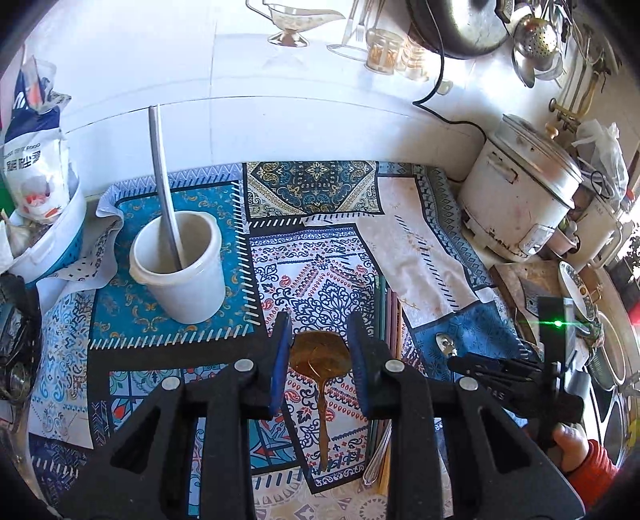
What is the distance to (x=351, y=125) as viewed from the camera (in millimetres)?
365

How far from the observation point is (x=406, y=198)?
465mm

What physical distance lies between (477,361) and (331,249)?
0.25m

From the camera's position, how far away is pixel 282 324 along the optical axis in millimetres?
107

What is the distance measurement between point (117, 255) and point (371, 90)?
1.526 ft

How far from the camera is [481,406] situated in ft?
0.17

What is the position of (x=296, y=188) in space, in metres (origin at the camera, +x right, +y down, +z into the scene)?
(-0.041, -0.119, 0.407)

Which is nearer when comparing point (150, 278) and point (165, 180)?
point (150, 278)

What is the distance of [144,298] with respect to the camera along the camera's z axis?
0.24m

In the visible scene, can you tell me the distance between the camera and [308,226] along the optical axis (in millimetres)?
376

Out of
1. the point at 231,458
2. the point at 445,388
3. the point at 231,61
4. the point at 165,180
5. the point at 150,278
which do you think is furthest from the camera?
the point at 231,61

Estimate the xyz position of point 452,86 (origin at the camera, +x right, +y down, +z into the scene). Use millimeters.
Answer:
(250, -325, 332)

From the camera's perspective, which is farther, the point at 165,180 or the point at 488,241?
the point at 488,241

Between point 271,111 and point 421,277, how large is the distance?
335mm

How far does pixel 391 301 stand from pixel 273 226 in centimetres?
20.2

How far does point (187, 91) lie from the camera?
0.24 meters

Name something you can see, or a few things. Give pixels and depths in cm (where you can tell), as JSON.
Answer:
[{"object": "gold spoon", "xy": [319, 354]}, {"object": "rice cooker", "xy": [516, 200], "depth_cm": 34.4}, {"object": "patterned cloth", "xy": [320, 260], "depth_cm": 34.0}, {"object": "white cup", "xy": [178, 266]}]

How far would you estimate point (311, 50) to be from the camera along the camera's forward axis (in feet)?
0.82
